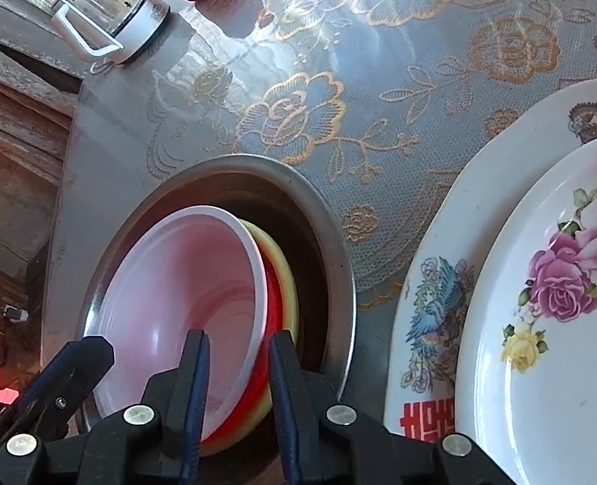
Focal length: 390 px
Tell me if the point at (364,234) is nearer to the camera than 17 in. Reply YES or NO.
YES.

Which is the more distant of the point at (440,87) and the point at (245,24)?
point at (245,24)

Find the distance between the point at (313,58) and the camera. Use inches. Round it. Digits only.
10

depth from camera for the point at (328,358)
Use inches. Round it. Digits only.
5

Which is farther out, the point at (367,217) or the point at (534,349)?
point at (367,217)

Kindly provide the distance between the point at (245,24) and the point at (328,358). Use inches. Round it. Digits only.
14

